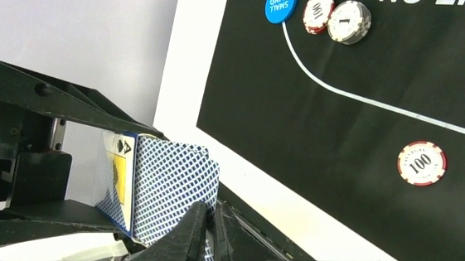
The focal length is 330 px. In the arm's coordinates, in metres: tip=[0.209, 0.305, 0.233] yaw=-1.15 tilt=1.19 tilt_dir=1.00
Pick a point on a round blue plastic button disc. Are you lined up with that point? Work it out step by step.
Round blue plastic button disc: at (281, 2)
Going straight down, the gripper lands at: (426, 193)
Error right in the picture ≈ -0.160 m
Error up in the picture ≈ 0.239 m
Picture right, in the arm's axes = (cos(yaw), sin(yaw)) = (cos(-1.15), sin(-1.15)) = (0.408, -0.913)
Picture up, in the arm's axes = (-sin(yaw), cos(yaw)) = (0.913, 0.408)
Move = error right × picture right + error up × picture up = -0.160 × (0.408, -0.913) + 0.239 × (0.913, 0.408) = (0.153, 0.244) m
New position = tip + move = (0.209, 0.305) + (0.153, 0.244) = (0.362, 0.549) m
Length of the move = √(0.153² + 0.244²) = 0.288 m
Lined up (within 0.02 m)? 0.288 ≥ 0.02, so no
